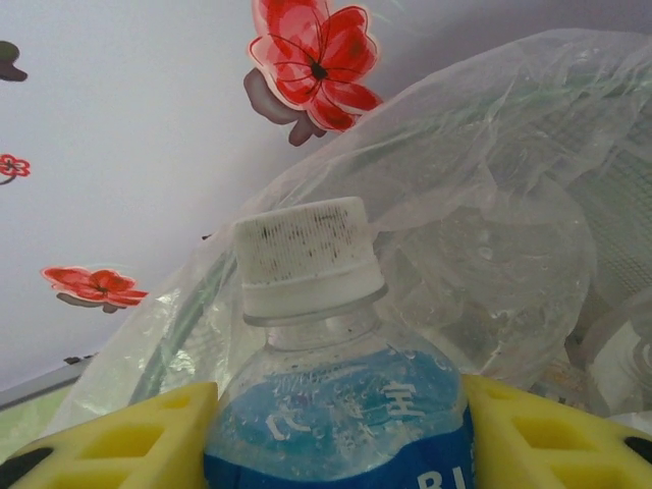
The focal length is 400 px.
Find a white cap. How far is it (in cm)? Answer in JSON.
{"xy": [307, 259], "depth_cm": 8.1}
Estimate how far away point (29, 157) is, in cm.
26.0
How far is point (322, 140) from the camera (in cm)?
29.6
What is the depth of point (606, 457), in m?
0.06
